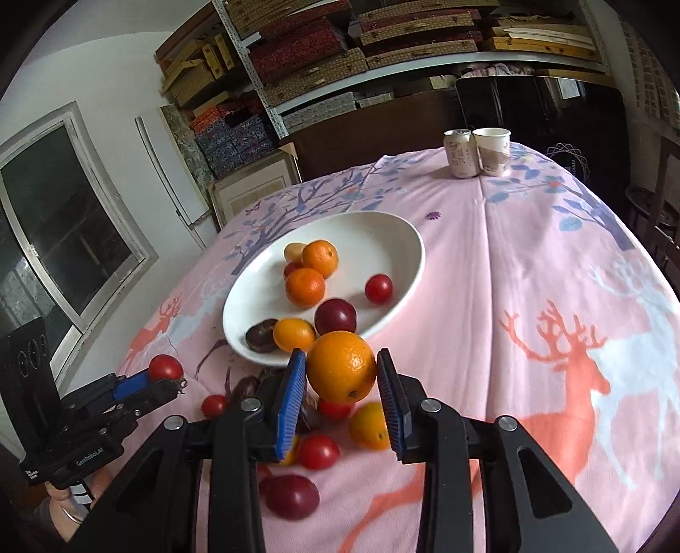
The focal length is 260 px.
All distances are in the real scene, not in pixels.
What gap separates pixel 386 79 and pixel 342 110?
11.86 inches

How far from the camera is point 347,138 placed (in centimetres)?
114.6

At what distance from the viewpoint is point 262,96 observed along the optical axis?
41.96 inches

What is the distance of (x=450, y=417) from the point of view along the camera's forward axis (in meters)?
0.071

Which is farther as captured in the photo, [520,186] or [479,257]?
[520,186]

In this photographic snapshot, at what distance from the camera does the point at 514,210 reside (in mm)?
300

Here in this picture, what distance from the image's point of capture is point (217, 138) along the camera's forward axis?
133.7 centimetres

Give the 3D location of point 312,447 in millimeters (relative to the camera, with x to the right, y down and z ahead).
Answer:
(-21, 110, 160)

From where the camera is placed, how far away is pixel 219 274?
49.0 cm

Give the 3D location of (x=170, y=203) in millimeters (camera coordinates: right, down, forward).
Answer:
(-1030, -520, 1265)

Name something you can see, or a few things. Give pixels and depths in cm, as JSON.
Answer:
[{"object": "drink can", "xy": [460, 153], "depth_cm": 40.5}, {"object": "paper cup", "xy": [492, 151], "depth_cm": 36.7}, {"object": "dark red plum", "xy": [292, 497], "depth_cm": 13.0}]

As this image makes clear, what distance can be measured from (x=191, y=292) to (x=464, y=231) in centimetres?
50.8

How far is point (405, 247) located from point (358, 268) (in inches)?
2.56

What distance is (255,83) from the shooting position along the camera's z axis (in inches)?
39.68

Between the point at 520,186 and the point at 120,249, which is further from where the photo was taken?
the point at 120,249

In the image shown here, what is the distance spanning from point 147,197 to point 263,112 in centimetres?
82.5

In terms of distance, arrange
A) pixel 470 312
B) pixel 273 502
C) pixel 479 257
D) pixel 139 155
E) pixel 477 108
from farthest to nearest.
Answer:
pixel 139 155 → pixel 477 108 → pixel 479 257 → pixel 470 312 → pixel 273 502

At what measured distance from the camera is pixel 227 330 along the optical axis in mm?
282
